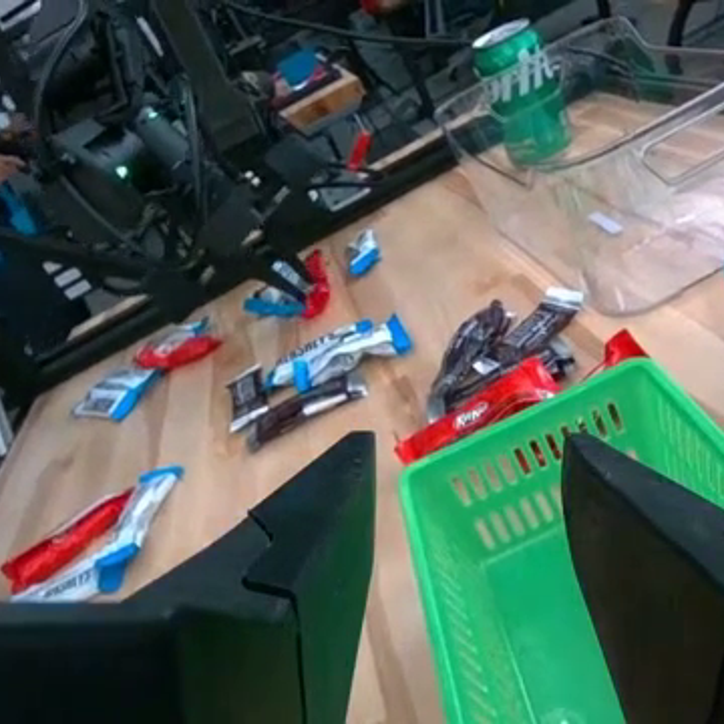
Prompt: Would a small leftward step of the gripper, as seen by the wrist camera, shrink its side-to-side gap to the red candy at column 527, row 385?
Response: no

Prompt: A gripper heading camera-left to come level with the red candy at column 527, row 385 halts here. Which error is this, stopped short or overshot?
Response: overshot

